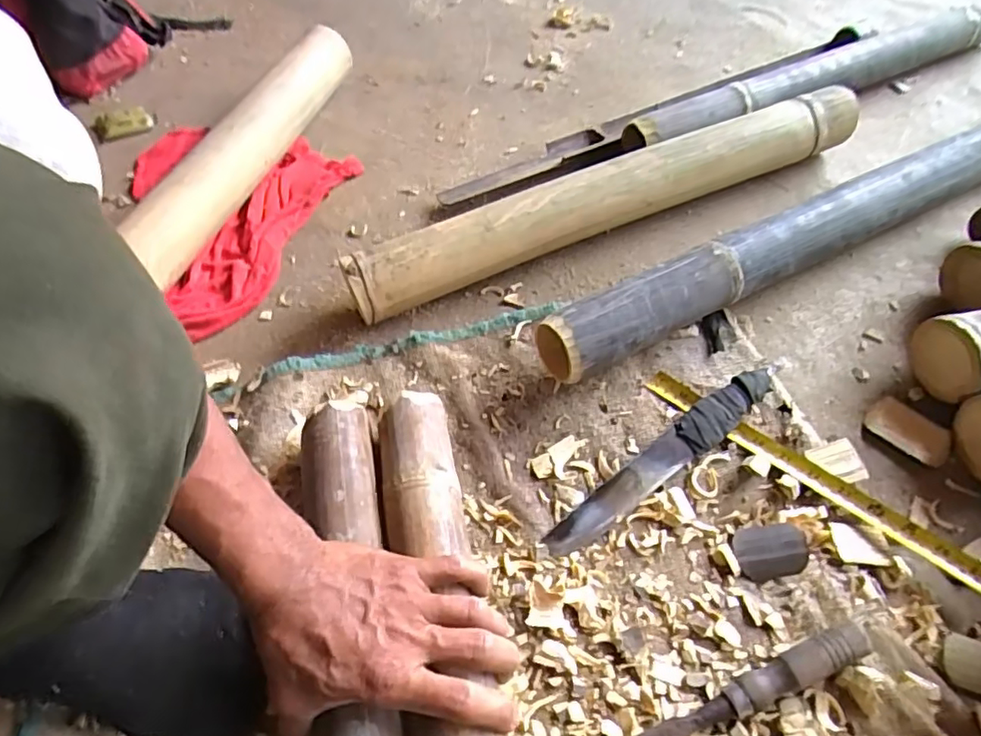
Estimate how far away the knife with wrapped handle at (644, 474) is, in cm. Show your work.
Edge pixels: (553, 557), (770, 367)
Physical span ≈ 24.7 cm
Span in the image = √((770 − 553)² + (557 − 367)²) = 288 px
Focal length ≈ 600 px
Distance = focal length × physical span ÷ span in the image = 600 × 24.7 ÷ 288 = 51.5 cm
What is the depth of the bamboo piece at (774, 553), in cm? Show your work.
Edge pixels: (732, 551), (809, 551)
Physical span ≈ 6.1 cm
Span in the image = 809 − 732 = 77 px
Distance = focal length × physical span ÷ span in the image = 600 × 6.1 ÷ 77 = 47.5 cm
